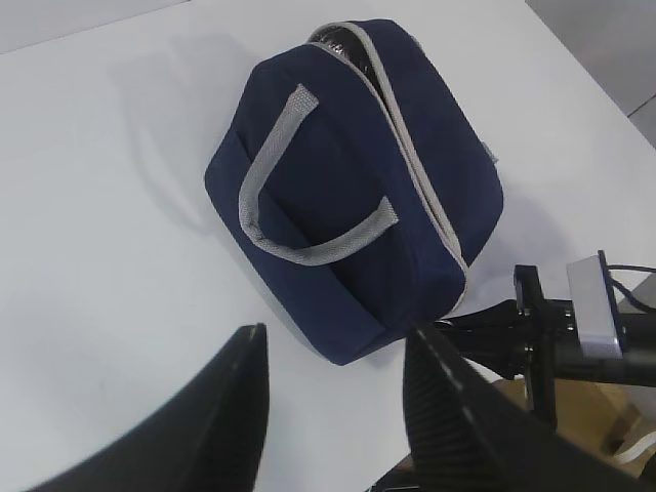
[request] Range to the navy fabric at column 354, row 304?
[reply] 40.4 centimetres.
[request] With the gripper opened to 10 centimetres, will the bag fit between the fingers?
[reply] No.
[request] the depth at the bag?
[reply] 35.6 centimetres.
